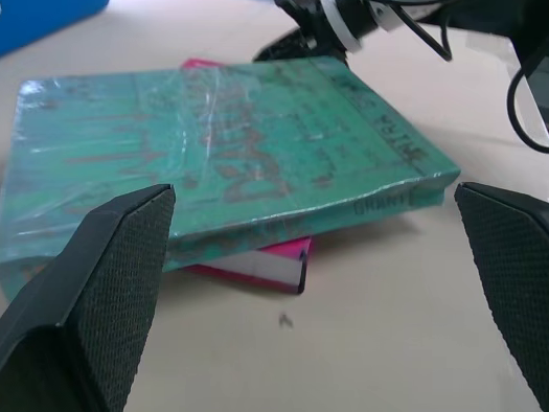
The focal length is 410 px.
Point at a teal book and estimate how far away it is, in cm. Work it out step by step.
Location: (276, 153)
Endpoints: (1, 192), (407, 122)
Apparent size = sqrt((407 - 1)**2 + (192 - 122)**2) = 412 px
Actual size ~ 23.0 cm
Depth = focal length * actual size / apparent size = 410 * 23.0 / 412 = 22.9 cm
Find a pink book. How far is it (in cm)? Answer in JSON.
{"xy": [276, 268], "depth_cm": 20.4}
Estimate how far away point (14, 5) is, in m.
0.428
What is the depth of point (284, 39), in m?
0.371
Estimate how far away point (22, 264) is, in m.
0.161
